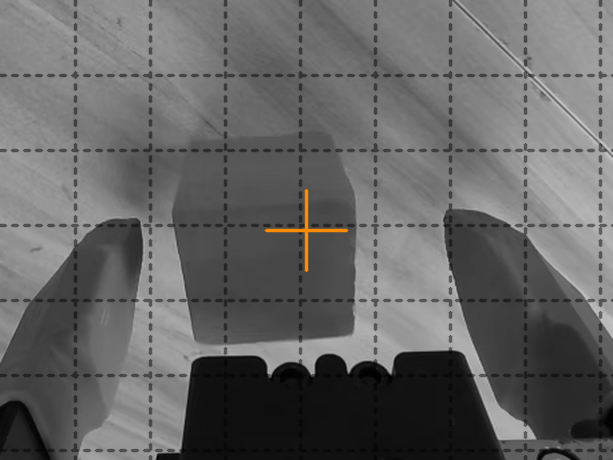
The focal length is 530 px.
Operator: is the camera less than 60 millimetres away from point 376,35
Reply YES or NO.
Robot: NO
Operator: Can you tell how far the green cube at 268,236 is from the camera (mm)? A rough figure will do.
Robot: Roughly 116 millimetres.
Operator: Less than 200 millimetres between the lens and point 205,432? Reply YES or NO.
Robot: YES
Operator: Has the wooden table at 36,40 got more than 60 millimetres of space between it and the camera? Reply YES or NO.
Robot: YES
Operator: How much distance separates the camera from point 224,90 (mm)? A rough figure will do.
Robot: Depth: 139 millimetres.
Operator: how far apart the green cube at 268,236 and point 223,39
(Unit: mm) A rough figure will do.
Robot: About 55 millimetres.
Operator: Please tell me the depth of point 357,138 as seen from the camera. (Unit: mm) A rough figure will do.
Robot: The camera is 150 millimetres from point 357,138.
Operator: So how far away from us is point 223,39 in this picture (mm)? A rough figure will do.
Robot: 132 millimetres.
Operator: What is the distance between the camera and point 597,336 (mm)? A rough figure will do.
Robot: Looks like 100 millimetres.
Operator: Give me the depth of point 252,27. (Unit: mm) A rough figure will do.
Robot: Roughly 131 millimetres from the viewpoint.
